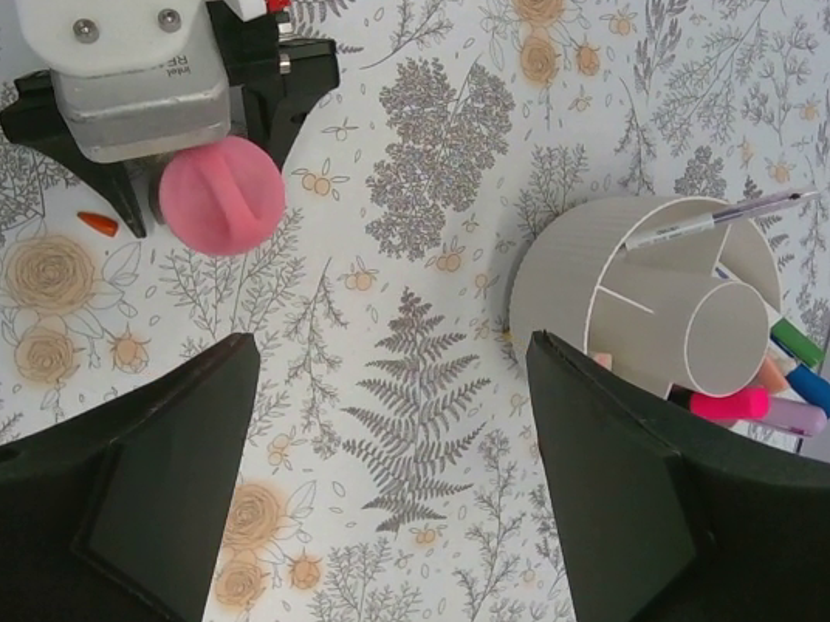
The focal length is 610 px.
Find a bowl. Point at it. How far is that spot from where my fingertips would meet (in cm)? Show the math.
Where the fingertips would meet: pixel (391, 346), depth ~ 14.9 cm
Bowl: pixel (583, 293), depth ~ 31.4 cm
Ahead = object depth - fingertip depth = 31.4 - 14.9 = 16.5 cm
Right of the fingertips ~ 9.7 cm
Down from the fingertips ~ -0.6 cm
Total distance = sqrt(ahead**2 + right**2 + down**2) = sqrt(16.5**2 + 9.7**2 + (-0.6)**2) = 19.1 cm
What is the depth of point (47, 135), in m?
0.207
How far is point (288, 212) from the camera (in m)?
0.341
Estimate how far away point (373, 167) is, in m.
0.357
